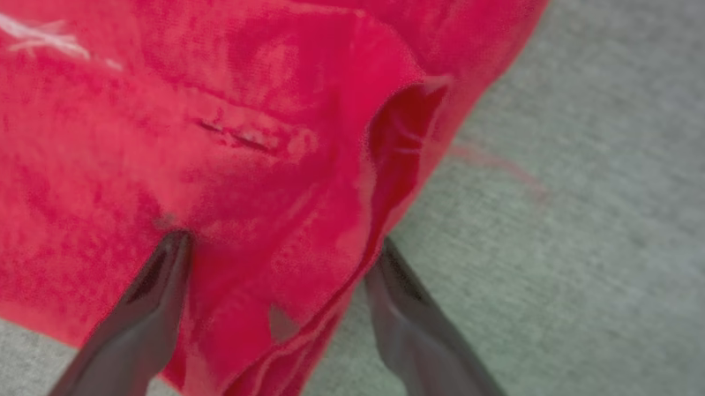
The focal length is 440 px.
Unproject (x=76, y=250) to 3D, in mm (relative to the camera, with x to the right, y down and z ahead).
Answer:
(-66, 13, 94)

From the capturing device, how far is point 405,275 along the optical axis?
0.300 ft

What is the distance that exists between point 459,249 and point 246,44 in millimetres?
61

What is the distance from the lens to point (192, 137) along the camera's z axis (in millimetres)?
88

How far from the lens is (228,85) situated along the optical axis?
0.285 feet

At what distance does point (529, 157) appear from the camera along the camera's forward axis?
0.306 feet

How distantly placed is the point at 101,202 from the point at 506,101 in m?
0.089

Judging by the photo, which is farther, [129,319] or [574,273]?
[574,273]

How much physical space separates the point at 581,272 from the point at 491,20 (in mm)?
55

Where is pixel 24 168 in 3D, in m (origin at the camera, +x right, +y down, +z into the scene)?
(-0.076, -0.007, 0.089)

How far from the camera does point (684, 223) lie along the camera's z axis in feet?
0.327

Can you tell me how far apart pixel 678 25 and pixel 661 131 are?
0.019 m

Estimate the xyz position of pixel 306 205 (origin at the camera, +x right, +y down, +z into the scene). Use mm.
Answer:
(-10, 2, 92)

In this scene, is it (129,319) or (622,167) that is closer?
(129,319)

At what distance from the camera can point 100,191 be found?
9.2cm

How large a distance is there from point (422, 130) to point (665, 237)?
0.057 meters

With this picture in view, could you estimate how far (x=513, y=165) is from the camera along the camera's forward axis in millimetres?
93

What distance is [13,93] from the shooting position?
0.085 metres

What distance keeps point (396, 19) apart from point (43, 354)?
0.381 feet

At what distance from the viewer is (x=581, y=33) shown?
0.290 feet
